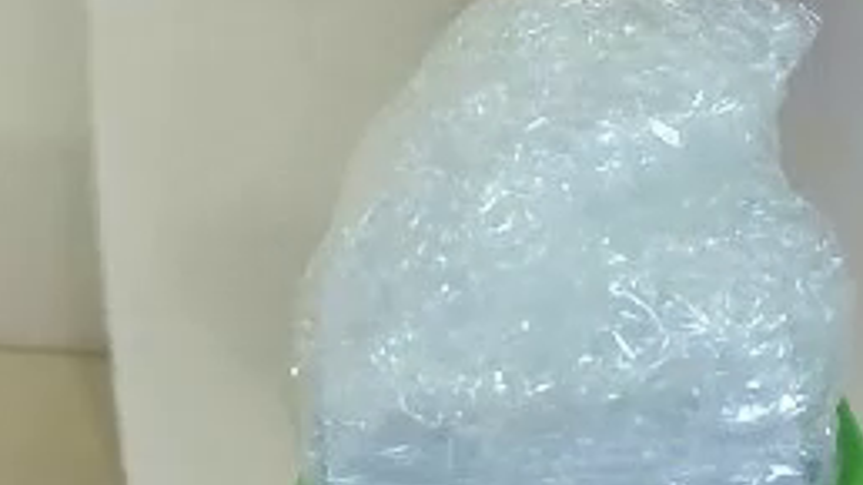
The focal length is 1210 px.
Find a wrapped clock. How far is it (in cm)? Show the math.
Position in the image: (583, 302)
Endpoints: (302, 401), (837, 401)
Size in the image = 837 - 302 = 535 px
True size: about 5.0 cm
Depth = focal length * true size / size in the image = 1210 * 5.0 / 535 = 11.3 cm
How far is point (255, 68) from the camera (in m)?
0.236
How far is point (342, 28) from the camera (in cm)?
23.3
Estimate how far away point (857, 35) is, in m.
0.346
